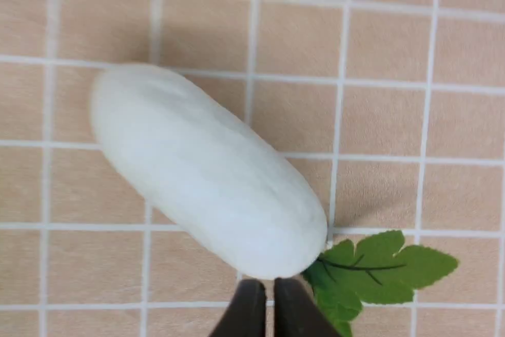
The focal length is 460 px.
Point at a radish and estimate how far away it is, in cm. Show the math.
Pixel: (207, 170)
Opposite edges: (93, 82), (316, 257)
Size in pixels = √((316 - 93)² + (257 - 82)²) = 283 px
Real size ≈ 12.3 cm
Distance from the camera = focal length · real size / size in pixels = 460 · 12.3 / 283 = 20.0 cm
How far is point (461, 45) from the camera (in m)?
0.253
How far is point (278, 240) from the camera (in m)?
0.194
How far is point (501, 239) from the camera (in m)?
0.264
